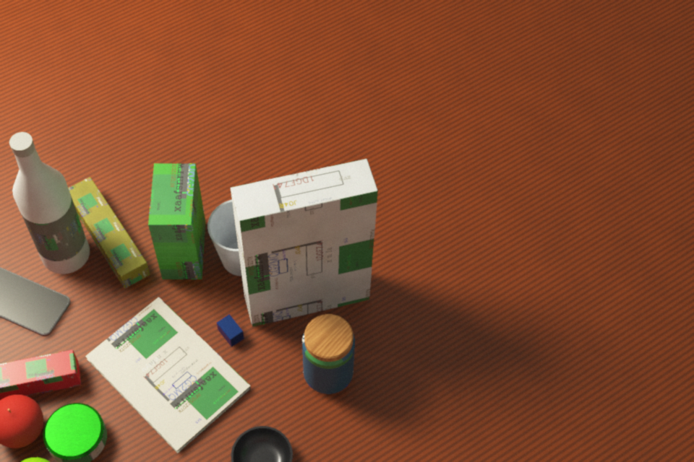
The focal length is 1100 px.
what is distance between the bottle at x=48, y=209 and the jar at x=328, y=354
Report lengths in m. -> 0.45 m.
what is distance between the book at x=168, y=374 and the can at x=75, y=433
Report lengths in m. -> 0.16 m.
what is distance between the point at x=35, y=437 and the point at x=309, y=379
Report lengths in m. -> 0.39 m.
what is distance between the point at x=454, y=356 and the point at x=23, y=376
Report lengths in m. -> 0.63 m.
what is distance between the point at x=488, y=195 and the point at x=547, y=281
Report lengths in m. -> 0.18 m.
how far away is the jar at x=328, y=354 from the camera in this shot
Report lengths in m. -> 1.51 m.
distance from camera to the point at x=547, y=281 (m)? -> 1.72 m.
What depth would a depth sensor at the camera report for the book at x=168, y=374 (m)? -> 1.62 m.
